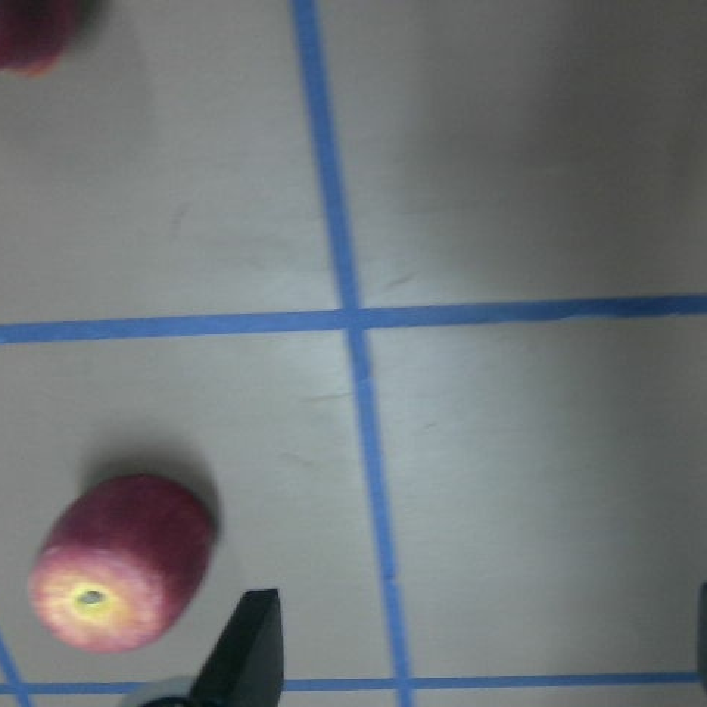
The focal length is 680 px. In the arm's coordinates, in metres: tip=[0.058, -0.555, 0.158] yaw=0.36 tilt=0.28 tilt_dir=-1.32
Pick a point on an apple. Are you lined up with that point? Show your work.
Apple: at (120, 567)
Spot straight below the gripper: (471, 339)
Gap right in the image ≈ -0.159 m
Gap up in the image ≈ -0.087 m
Image right, in the arm's axes = (cos(yaw), sin(yaw)) = (cos(0.36), sin(0.36)) = (0.936, 0.352)
Image up, in the arm's axes = (-sin(yaw), cos(yaw)) = (-0.352, 0.936)
Move = gap right × image right + gap up × image up = -0.159 × (0.936, 0.352) + (-0.087) × (-0.352, 0.936) = (-0.118, -0.137) m
Goal = tip + move = (0.058, -0.555) + (-0.118, -0.137) = (-0.060, -0.692) m
Distance to move = √((-0.118)² + (-0.137)²) = 0.181 m
Lined up (within 0.02 m)? 0.181 ≥ 0.02, so no
